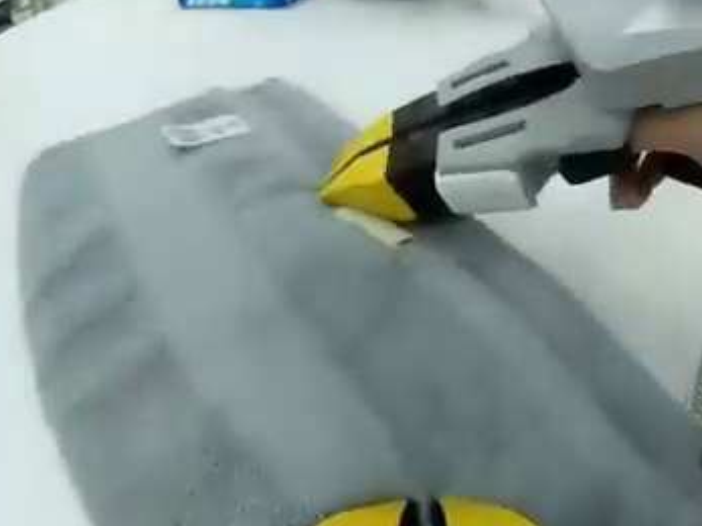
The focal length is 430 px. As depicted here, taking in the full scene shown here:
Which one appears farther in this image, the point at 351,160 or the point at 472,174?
the point at 351,160

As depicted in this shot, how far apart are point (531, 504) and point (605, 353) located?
0.074 meters

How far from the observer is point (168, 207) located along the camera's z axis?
18.5 centimetres

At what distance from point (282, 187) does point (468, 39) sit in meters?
0.361

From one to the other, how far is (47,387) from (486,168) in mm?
174

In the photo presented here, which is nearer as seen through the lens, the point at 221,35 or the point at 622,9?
the point at 622,9

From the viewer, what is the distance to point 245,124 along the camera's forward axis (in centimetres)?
23.6

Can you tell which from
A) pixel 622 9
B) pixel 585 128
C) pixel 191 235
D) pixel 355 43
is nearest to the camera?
pixel 622 9

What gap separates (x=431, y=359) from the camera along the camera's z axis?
144 mm

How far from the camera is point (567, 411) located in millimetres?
125

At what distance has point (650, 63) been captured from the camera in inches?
3.26

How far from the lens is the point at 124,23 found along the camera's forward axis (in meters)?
0.465

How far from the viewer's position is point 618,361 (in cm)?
14.4

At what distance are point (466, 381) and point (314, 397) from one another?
5.1cm

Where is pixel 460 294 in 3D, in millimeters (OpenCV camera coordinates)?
(42, 12, 160)

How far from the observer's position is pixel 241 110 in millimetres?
247

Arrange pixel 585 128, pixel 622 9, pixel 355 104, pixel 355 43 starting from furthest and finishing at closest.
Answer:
pixel 355 43, pixel 355 104, pixel 585 128, pixel 622 9

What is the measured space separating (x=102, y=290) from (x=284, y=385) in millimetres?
87

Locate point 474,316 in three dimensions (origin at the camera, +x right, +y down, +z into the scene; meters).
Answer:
(0.045, 0.019, 0.153)

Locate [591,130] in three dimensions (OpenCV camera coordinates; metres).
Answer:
(0.071, -0.043, 0.113)

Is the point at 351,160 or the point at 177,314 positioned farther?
the point at 351,160

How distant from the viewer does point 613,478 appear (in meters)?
0.104

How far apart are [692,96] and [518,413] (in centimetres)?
11.5
